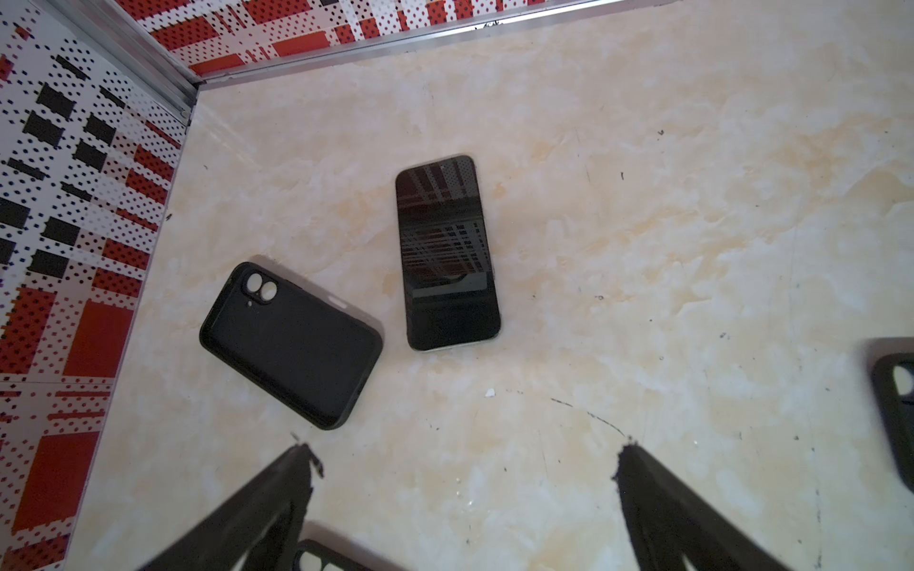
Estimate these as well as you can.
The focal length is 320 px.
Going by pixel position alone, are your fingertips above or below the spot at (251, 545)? Above.
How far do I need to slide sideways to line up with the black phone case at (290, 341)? 5.3 inches left.
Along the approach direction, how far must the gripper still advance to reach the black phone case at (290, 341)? 5.9 inches.
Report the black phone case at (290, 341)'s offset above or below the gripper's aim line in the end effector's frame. 2.6 inches down.
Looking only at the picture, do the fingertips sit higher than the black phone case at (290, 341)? No.
